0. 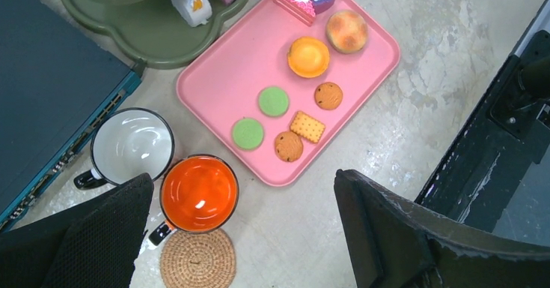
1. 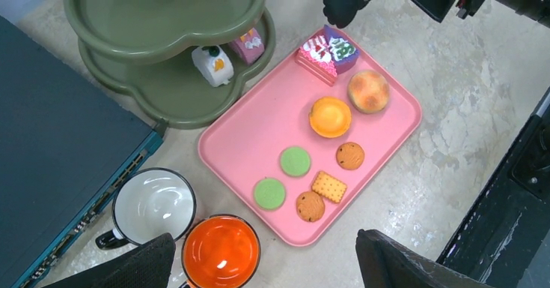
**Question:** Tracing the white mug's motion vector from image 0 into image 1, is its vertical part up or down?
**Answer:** down

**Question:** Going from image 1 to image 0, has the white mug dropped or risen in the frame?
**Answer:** risen

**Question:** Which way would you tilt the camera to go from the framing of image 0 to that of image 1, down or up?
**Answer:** up

